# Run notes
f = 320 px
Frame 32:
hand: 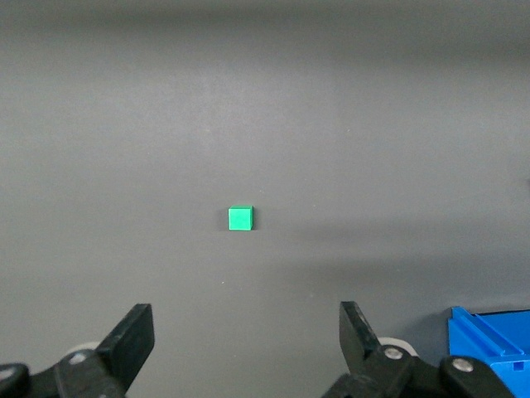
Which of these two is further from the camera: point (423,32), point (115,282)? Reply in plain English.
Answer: Between point (423,32) and point (115,282), the object deeper in the scene is point (115,282).
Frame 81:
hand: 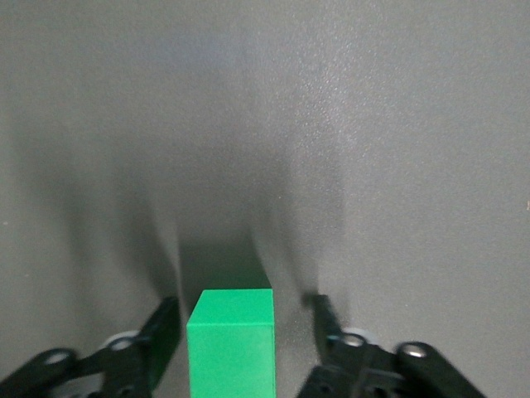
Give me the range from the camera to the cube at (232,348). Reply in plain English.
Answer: In camera coordinates, the cube at (232,348) has a depth of 12.3 centimeters.
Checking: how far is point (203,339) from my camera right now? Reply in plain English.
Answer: Measured from the camera, point (203,339) is 12.2 centimeters away.
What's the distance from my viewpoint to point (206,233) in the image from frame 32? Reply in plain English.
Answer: The z-distance from the camera to point (206,233) in the image from frame 32 is 56.2 centimeters.
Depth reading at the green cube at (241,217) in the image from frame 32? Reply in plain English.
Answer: The picture puts the green cube at (241,217) in the image from frame 32 at a depth of 53.2 centimeters.
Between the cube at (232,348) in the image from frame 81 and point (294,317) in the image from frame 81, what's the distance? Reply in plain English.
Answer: Between the cube at (232,348) in the image from frame 81 and point (294,317) in the image from frame 81, the distance is 4.5 centimeters.
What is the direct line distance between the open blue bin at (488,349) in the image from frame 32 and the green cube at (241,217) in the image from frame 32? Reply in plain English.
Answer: In the real scene, the open blue bin at (488,349) in the image from frame 32 and the green cube at (241,217) in the image from frame 32 are separated by 41.0 centimeters, point to point.
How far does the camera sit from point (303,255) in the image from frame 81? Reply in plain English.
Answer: Looking through the camera, point (303,255) in the image from frame 81 is about 15.5 centimeters away.
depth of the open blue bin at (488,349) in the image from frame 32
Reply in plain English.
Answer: Measured from the camera, the open blue bin at (488,349) in the image from frame 32 is 45.2 centimeters away.
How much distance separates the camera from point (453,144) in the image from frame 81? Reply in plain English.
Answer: By my estimate, point (453,144) in the image from frame 81 is 14.9 centimeters from the camera.
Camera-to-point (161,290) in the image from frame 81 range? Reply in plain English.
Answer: Point (161,290) in the image from frame 81 is at a depth of 15.6 centimeters.
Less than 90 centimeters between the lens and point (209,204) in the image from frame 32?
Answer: Yes
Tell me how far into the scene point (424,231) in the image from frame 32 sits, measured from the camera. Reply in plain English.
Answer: Along the camera's viewing axis, point (424,231) in the image from frame 32 is 54.6 centimeters out.
